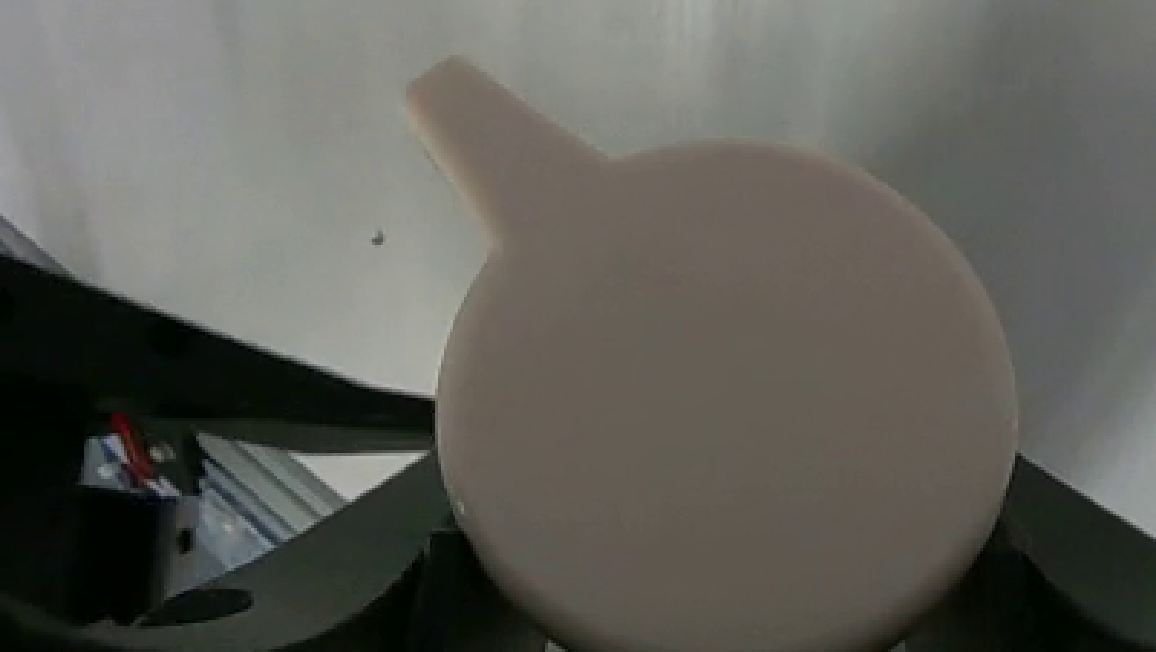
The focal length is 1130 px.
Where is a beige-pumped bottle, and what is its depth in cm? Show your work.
Position in the image: (725, 399)
Edge pixels: (447, 344), (1004, 492)
Apparent size = sqrt((1004 - 447)^2 + (492 - 344)^2) = 576 px
Real size ≈ 4.8 cm
Distance = focal length * real size / apparent size = 1130 * 4.8 / 576 = 9.4 cm
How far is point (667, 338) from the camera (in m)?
0.095
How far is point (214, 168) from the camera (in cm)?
46.6
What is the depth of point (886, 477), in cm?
8.9
